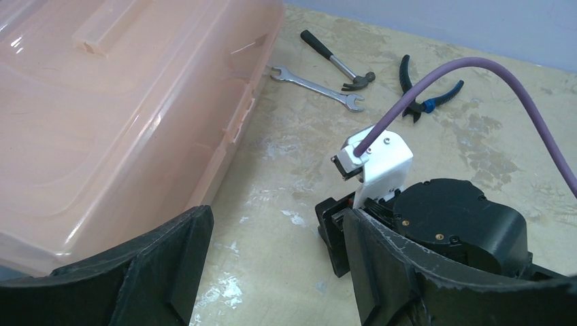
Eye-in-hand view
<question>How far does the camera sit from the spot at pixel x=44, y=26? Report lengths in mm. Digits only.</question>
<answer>244</answer>
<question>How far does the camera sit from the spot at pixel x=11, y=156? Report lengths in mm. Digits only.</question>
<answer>189</answer>
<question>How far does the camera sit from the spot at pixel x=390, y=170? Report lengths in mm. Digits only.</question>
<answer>245</answer>
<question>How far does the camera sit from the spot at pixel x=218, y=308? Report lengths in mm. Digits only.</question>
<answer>349</answer>
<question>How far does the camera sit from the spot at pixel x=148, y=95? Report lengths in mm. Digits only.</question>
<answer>221</answer>
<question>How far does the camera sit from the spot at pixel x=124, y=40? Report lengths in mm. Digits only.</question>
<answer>248</answer>
